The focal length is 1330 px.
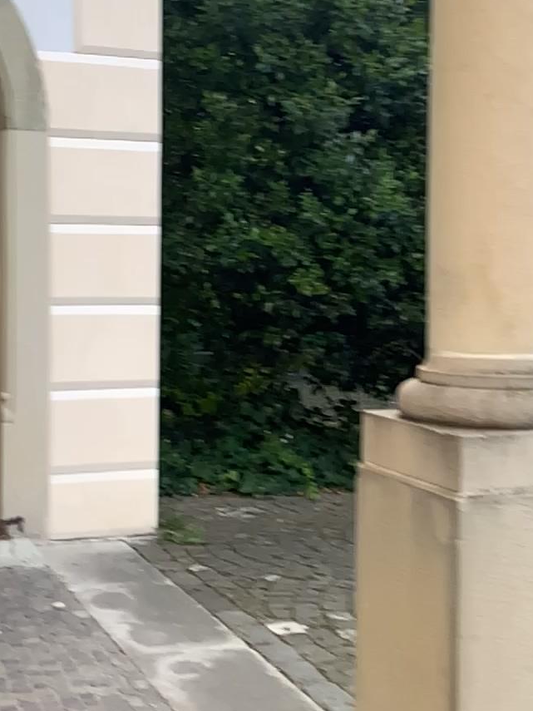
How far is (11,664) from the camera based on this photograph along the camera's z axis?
4201 mm

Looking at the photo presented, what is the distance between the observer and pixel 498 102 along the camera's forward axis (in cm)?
229

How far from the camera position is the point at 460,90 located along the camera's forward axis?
234cm

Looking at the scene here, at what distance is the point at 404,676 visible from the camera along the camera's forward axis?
8.37 feet

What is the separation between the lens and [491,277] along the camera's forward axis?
2.35 m

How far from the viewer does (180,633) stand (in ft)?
15.1

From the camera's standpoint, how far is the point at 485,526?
7.53 feet
